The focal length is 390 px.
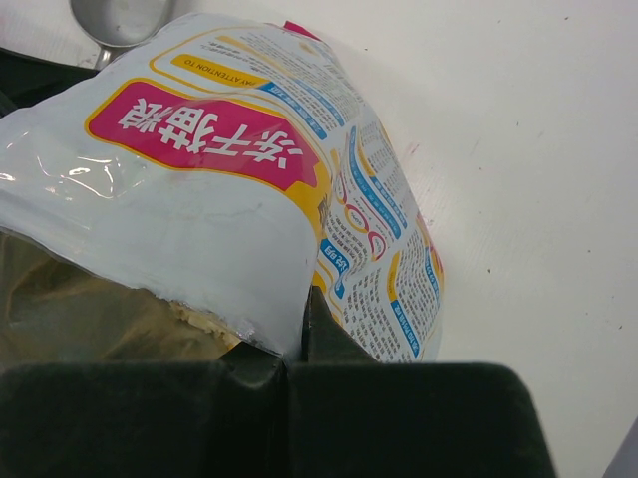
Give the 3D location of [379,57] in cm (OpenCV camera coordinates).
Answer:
(5.8, -18.7, 39.5)

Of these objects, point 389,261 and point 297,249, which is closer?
point 297,249

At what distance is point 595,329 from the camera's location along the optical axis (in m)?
0.450

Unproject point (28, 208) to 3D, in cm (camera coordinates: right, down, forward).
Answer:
(-8.7, -1.0, 11.5)

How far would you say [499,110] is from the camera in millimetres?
410

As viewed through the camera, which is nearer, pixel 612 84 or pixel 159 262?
pixel 159 262

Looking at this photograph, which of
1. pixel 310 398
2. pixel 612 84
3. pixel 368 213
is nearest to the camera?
pixel 310 398

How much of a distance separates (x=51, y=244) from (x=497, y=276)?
42.4cm

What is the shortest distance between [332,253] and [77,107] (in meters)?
0.112

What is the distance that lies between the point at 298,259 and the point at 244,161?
3.7 cm

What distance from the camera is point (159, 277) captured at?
0.329 ft

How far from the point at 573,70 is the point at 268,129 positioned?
42.0 centimetres

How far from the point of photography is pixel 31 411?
0.104ft

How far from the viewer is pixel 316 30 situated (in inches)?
15.26

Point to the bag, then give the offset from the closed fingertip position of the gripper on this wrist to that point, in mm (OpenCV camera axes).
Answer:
(230, 169), offset (-22, -42, -27)

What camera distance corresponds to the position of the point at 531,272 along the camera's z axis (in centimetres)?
43.6

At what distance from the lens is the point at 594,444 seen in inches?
18.44

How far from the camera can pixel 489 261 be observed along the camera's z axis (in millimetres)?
431
